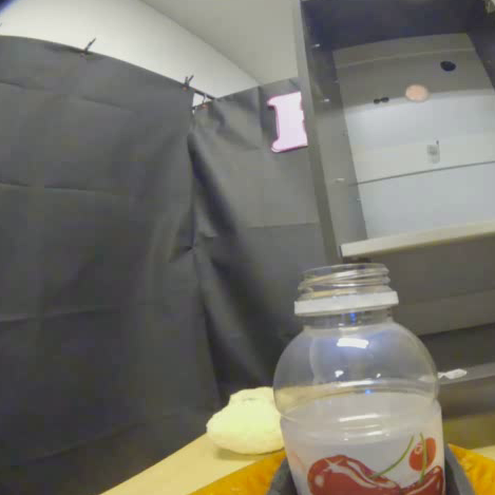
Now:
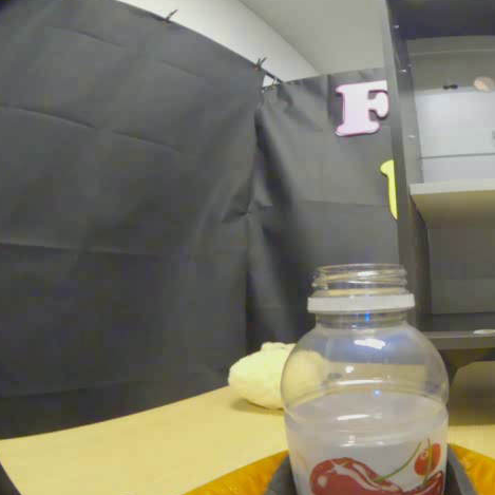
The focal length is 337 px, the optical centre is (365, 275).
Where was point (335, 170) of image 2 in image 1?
[275, 191]
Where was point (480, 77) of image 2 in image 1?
[412, 86]
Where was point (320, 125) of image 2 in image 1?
[255, 142]
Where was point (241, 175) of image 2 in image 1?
[181, 208]
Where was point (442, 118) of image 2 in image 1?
[375, 137]
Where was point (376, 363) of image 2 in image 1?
moved
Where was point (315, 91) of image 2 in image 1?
[246, 106]
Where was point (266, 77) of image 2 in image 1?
[196, 95]
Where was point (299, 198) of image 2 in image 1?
[242, 226]
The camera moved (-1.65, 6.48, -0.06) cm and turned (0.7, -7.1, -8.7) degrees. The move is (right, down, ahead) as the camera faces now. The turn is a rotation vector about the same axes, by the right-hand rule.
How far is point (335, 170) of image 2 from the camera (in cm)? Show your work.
Same point in image 1: (275, 191)
Lens distortion: too large to triangulate
Depth by eye: about 101.0 cm
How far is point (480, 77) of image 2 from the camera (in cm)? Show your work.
Same point in image 1: (412, 86)
Lens distortion: too large to triangulate
Depth by eye: about 47.2 cm
